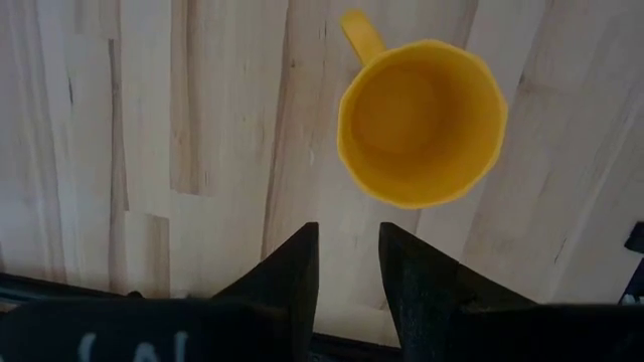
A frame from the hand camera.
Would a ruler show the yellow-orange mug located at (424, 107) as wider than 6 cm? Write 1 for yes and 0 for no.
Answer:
1
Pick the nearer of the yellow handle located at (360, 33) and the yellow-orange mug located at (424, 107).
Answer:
the yellow handle
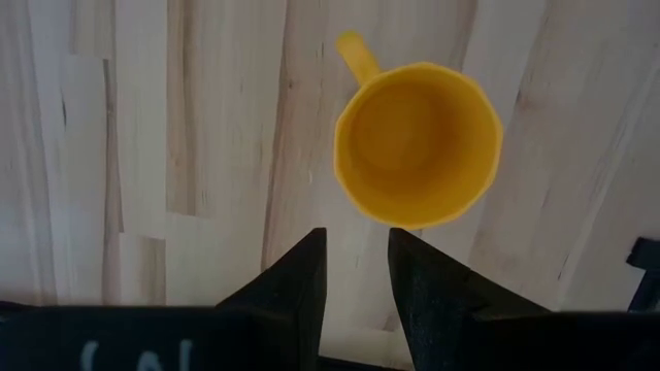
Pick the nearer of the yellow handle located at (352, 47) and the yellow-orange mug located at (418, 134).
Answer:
the yellow handle
